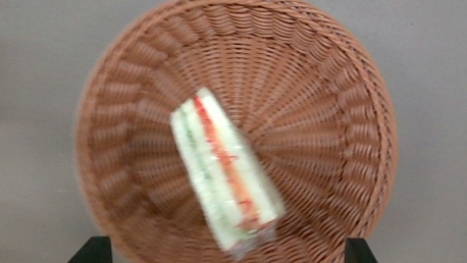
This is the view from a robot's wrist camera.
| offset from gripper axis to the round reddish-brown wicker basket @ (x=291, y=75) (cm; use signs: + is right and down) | [4.3, -5.5] |
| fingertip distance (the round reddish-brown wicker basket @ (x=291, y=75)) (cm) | 24.9 |
